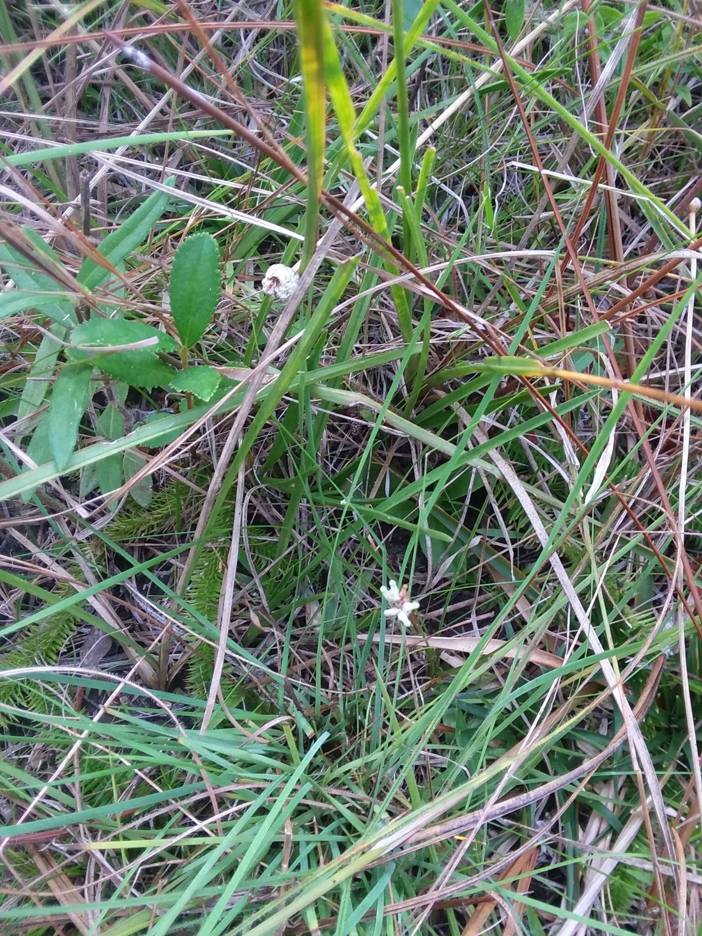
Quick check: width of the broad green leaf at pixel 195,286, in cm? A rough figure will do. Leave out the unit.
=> 2
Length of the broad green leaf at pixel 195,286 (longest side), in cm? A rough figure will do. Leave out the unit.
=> 4
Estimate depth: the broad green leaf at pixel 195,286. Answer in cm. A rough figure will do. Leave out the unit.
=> 28
